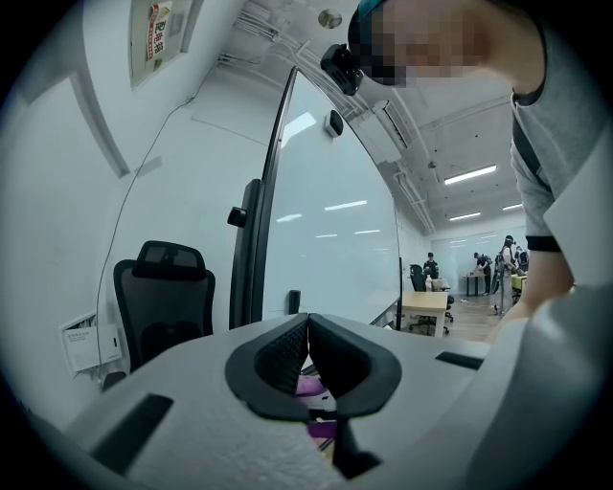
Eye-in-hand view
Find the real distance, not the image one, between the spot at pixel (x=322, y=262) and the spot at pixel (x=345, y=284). 4.5 inches
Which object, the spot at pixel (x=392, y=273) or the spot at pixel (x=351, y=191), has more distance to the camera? The spot at pixel (x=392, y=273)
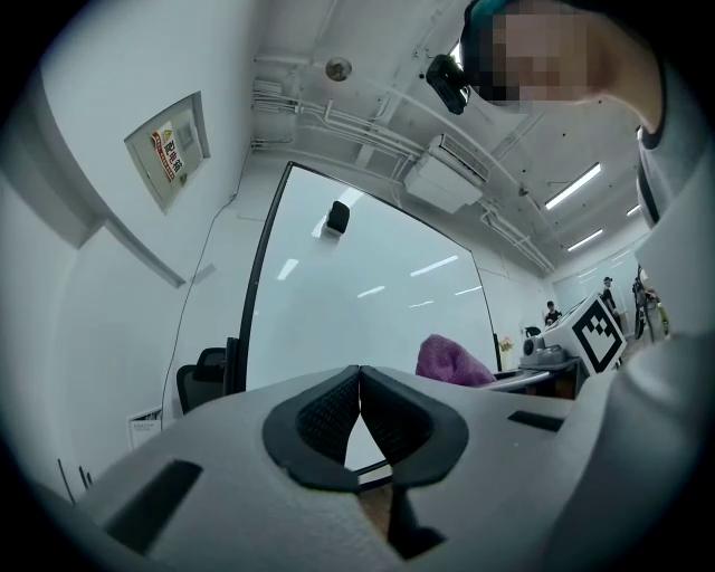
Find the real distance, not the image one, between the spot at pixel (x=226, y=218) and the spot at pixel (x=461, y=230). 119.2 inches
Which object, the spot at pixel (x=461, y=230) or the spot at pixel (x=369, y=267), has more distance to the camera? The spot at pixel (x=461, y=230)
